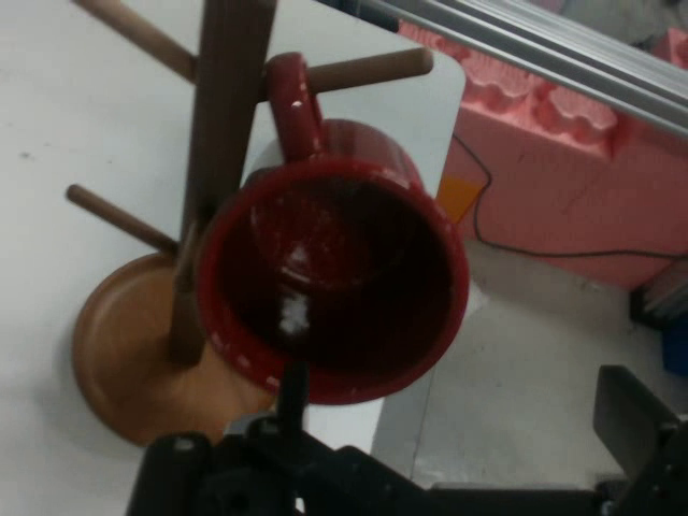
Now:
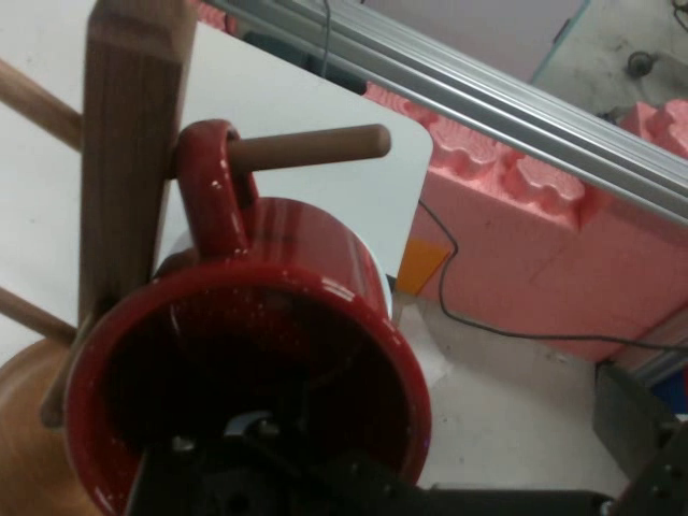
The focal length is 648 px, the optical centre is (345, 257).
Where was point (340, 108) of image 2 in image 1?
[376, 46]
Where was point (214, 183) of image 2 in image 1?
[295, 103]
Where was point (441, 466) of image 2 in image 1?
[478, 388]
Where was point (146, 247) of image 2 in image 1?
[240, 162]
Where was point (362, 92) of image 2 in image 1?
[396, 31]
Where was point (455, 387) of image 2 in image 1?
[491, 317]
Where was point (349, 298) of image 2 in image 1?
[406, 186]
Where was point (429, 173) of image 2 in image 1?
[462, 109]
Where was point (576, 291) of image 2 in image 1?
[609, 220]
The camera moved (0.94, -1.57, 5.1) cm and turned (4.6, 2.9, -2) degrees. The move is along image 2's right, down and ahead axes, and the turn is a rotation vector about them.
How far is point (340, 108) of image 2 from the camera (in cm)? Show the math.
Same point in image 1: (376, 46)
Lens distortion: small
With the camera's turn undone = (376, 46) rotated by (-4.6, -2.9, 2) degrees = (349, 103)
Disparity in x = 349 − 340 = 9 px, too small to triangulate
Estimated depth ≈ 63.1 cm
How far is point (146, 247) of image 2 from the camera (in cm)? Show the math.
Same point in image 1: (240, 162)
Lens distortion: small
With the camera's turn undone = (240, 162) rotated by (-4.6, -2.9, 2) degrees = (210, 210)
Disparity in x = 210 − 146 = 64 px
Pixels from centre = 210 − 345 = -135 px
Depth = (focal length × move right − pixels from centre × move ahead) ÷ disparity = (648 × 0.94 − (-135) × 5.1) ÷ 64 = (609.12 − (-688.5)) ÷ 64 = 1297.62 ÷ 64 = 20.3 cm
